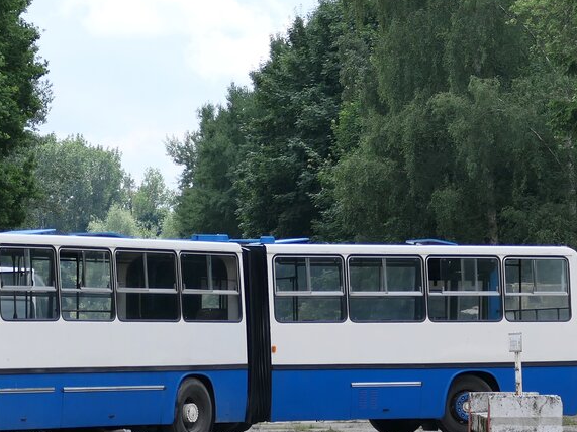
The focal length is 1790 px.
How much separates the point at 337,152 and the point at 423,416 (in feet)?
152

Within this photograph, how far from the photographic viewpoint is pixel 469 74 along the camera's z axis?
198ft

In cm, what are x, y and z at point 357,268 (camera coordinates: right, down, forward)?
(108, 84, 2821)

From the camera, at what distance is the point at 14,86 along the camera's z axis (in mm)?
49173

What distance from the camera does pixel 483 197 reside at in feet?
197

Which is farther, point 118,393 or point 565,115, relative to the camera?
point 565,115

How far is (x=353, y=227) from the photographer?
6401 centimetres

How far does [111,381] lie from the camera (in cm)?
2473

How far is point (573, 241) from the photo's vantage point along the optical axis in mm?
60533

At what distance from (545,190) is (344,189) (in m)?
6.97

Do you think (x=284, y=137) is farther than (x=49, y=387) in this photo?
Yes

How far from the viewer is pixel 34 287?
2409 cm

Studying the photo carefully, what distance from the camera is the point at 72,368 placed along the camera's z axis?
24.2 metres

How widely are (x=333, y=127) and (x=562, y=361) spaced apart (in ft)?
150

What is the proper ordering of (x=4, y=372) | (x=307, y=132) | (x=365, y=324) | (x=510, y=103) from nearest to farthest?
(x=4, y=372) < (x=365, y=324) < (x=510, y=103) < (x=307, y=132)

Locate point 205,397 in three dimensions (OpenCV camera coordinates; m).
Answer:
(-1.22, 2.66, 26.20)

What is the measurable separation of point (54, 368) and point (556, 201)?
3906cm

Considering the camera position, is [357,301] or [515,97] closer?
[357,301]

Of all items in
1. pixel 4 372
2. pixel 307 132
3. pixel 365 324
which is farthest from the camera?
pixel 307 132

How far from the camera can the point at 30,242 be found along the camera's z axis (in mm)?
24076

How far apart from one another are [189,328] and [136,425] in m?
1.68

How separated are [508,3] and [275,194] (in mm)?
21689

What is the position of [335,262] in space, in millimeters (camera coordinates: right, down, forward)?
(743, 736, 28028)
